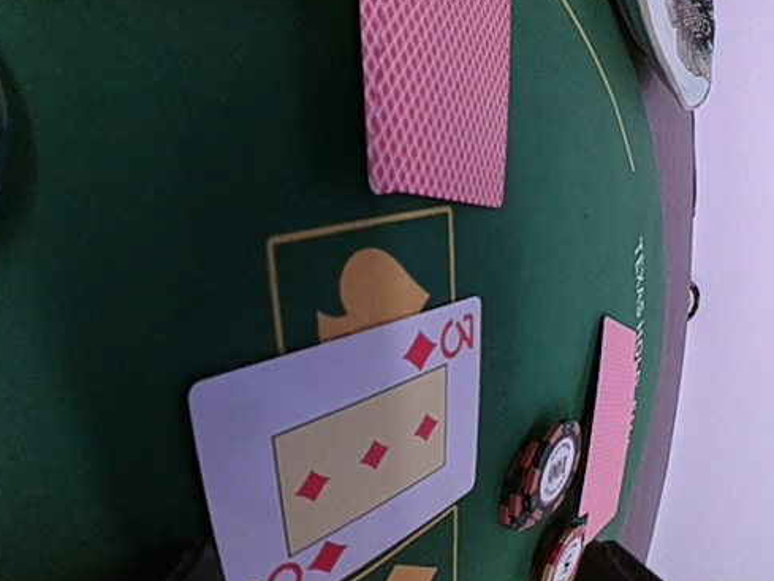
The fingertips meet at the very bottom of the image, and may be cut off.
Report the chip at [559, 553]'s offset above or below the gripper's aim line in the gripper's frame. down: 0.096 m
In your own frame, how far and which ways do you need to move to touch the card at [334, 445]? left: 0.014 m, up: 0.010 m, forward: 0.029 m
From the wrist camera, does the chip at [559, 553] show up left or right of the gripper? right
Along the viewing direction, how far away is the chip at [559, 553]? 0.202 m
